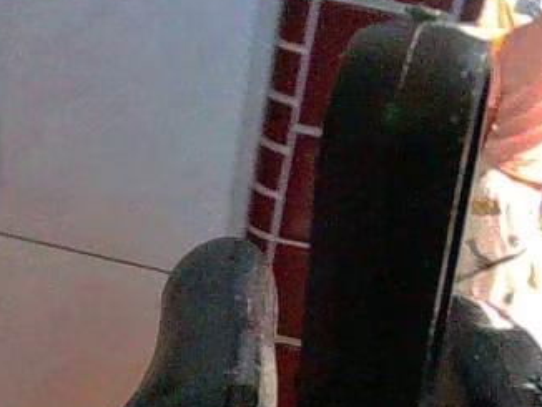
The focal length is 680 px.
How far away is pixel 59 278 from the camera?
1.152 ft

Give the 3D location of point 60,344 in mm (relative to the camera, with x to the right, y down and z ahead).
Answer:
(-115, 77, 369)

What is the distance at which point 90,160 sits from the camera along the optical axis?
1.042 feet

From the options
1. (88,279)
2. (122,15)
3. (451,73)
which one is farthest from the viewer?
(88,279)

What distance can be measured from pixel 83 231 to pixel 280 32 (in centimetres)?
13.9

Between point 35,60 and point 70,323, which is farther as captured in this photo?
point 70,323

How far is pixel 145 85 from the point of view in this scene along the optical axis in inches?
11.64

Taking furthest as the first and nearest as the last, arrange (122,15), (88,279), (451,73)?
(88,279) → (122,15) → (451,73)

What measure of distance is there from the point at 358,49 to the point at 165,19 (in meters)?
0.230

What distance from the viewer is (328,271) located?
6.2 cm

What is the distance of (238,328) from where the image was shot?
7.4 centimetres

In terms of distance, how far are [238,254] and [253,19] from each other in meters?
0.198

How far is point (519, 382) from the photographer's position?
65 mm

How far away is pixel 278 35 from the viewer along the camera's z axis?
0.274 m

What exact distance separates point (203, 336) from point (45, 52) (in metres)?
0.255

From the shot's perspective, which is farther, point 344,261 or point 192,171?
point 192,171

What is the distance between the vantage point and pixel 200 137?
300 millimetres

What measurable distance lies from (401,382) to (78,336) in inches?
12.94

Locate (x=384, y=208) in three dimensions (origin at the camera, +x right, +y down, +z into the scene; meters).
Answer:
(0.010, 0.000, 0.060)

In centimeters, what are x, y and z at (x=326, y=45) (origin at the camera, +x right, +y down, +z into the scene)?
(2.2, -6.1, 27.1)

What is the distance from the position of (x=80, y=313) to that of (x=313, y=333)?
315mm

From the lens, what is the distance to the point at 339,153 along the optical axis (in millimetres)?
62

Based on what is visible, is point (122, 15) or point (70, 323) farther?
point (70, 323)
